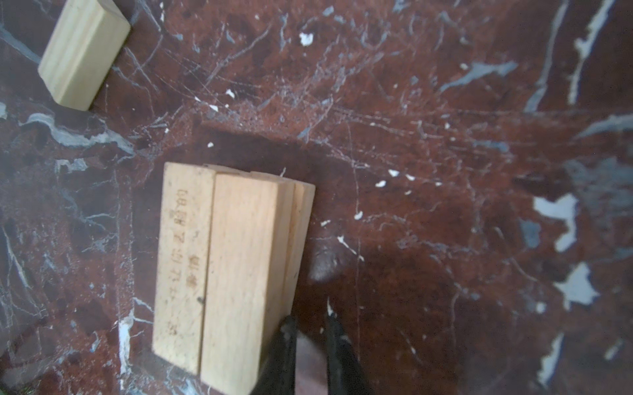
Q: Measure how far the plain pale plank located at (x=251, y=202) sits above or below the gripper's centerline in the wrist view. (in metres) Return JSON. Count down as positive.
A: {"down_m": -0.053}
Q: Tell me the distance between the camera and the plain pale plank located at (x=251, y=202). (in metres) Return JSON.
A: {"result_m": 0.075}
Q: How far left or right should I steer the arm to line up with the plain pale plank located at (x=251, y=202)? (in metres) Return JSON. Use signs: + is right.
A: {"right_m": -0.018}
